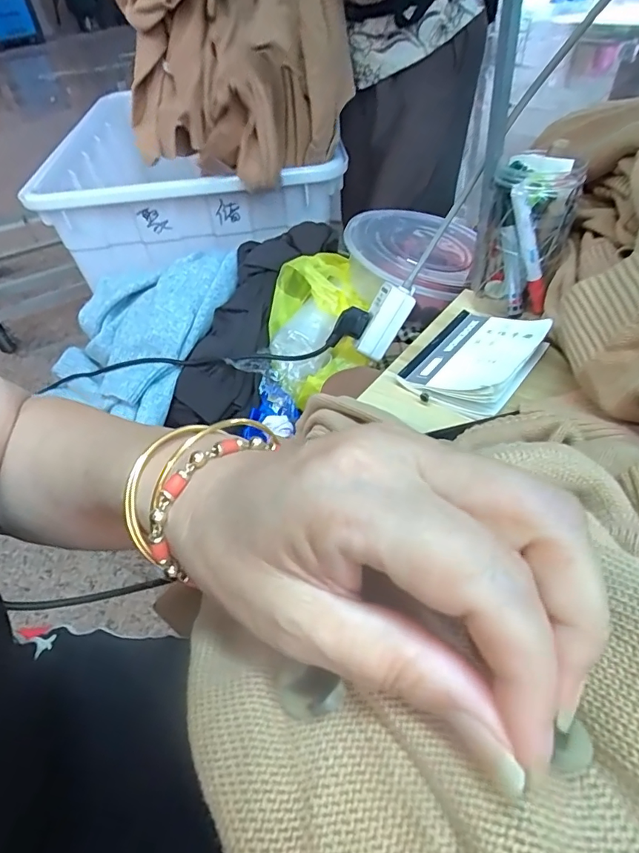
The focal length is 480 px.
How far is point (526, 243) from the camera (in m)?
0.477
